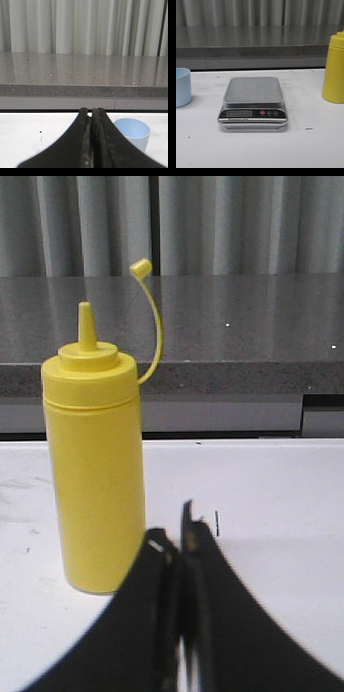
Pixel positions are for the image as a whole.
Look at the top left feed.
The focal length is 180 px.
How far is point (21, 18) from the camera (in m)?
1.065
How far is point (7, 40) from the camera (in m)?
1.122
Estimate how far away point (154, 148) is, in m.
0.436
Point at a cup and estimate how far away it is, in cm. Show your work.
Location: (133, 133)
Edges: (122, 118), (148, 141)
Size in pixels = sqrt((148 - 122)^2 + (141 - 118)^2) = 35 px
Physical size: about 7.6 cm
Depth = focal length * physical size / size in pixels = 180 * 7.6 / 35 = 39.1 cm
